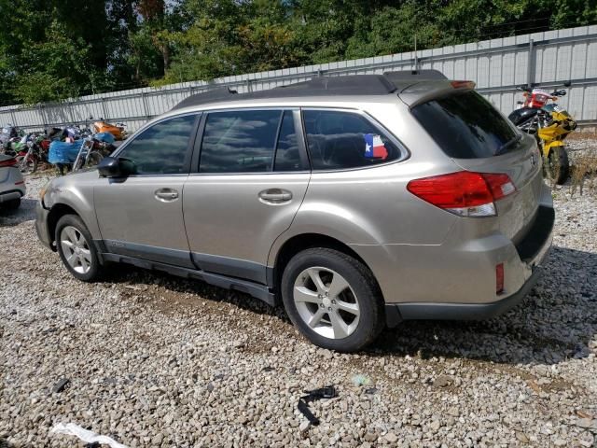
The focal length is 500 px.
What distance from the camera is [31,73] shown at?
26688mm

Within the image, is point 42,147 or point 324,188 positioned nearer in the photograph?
point 324,188

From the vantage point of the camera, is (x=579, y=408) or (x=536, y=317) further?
(x=536, y=317)

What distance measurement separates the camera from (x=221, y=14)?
21.6m

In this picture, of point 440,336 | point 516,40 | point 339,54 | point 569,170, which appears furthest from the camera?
point 339,54

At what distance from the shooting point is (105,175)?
14.6 feet

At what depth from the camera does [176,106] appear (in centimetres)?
428

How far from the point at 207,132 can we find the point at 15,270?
3.58 metres

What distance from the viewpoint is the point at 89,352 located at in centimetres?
384

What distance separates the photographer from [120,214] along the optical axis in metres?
4.46

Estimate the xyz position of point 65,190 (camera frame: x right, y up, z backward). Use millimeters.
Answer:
(-2317, 330, -4949)

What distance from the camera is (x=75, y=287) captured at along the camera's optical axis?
5.15m

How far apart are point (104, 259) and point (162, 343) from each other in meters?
1.43

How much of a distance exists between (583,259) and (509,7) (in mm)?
14938

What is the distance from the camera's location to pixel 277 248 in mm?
3463

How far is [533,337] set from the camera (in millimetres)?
3449

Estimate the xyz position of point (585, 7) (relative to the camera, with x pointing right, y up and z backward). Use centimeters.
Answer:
(932, 705, -1616)

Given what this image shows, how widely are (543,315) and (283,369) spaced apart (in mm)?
1974

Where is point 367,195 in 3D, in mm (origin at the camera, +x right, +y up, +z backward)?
(417, 171, -2984)

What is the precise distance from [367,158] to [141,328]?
2.42 metres

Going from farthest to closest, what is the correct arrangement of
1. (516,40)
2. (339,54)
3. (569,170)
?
(339,54), (516,40), (569,170)

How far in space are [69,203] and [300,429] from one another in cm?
338

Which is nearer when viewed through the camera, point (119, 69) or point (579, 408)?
point (579, 408)
